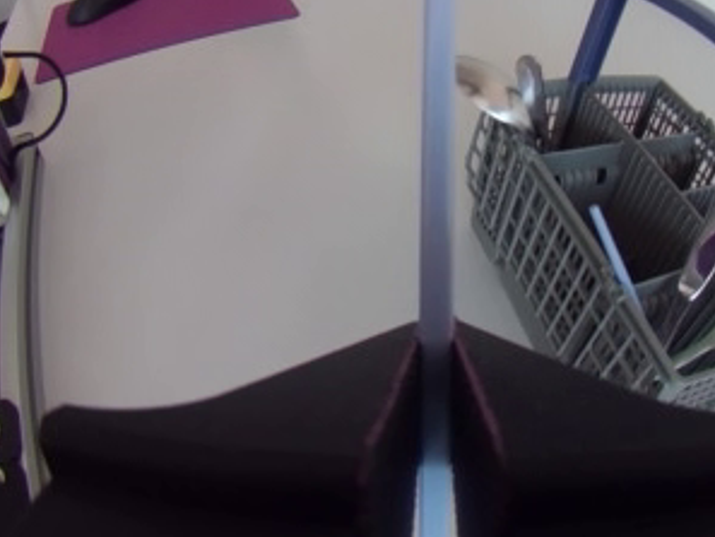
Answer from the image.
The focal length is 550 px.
### Camera-to-basket at 660,242 range? A rough figure will do.
Roughly 294 mm from the viewpoint.

### Camera-to-pixel 624,20 range? A rough figure will do.
Roughly 653 mm from the viewpoint.

### Camera-to-pixel 239,138 range? A rough figure will do.
Roughly 483 mm from the viewpoint.

### Camera-to-pixel 412,22 range? A rough figure will do.
Roughly 623 mm from the viewpoint.

### Camera-to-pixel 193,152 range? A rough figure will do.
Roughly 471 mm from the viewpoint.

### Camera-to-pixel 37,408 range? A rough figure will do.
Roughly 303 mm from the viewpoint.

### So how far away from us is pixel 696,526 in this picture? A rough figure will do.
I'd estimate 42 mm.

### 200 mm: is pixel 128,345 farther than that from the camera?
yes

